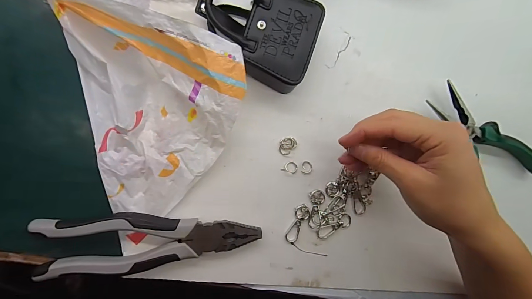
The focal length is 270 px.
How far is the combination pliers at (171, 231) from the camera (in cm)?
25.1
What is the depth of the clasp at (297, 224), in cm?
27.9
